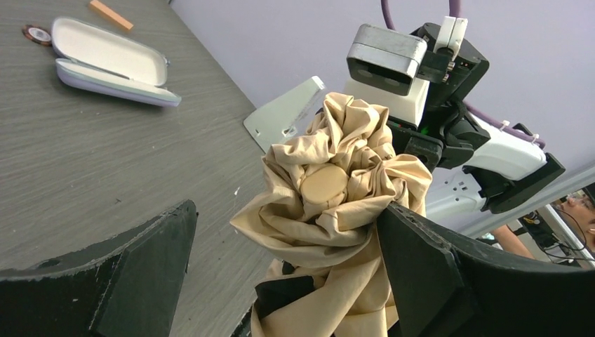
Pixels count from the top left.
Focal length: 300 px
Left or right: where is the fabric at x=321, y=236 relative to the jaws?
right
